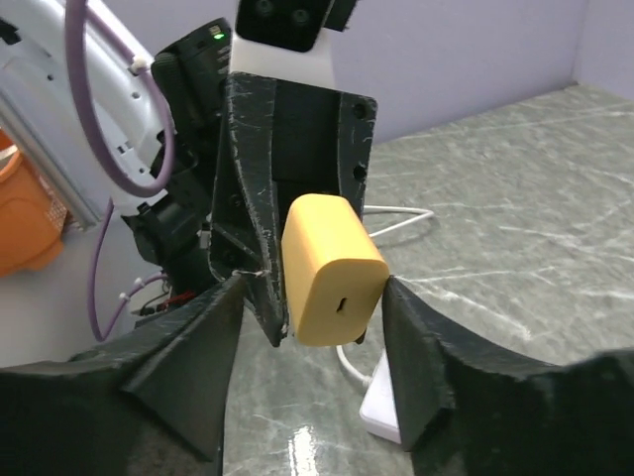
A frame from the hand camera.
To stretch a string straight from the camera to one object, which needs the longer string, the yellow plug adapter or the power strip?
the power strip
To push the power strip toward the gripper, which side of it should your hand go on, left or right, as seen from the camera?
right
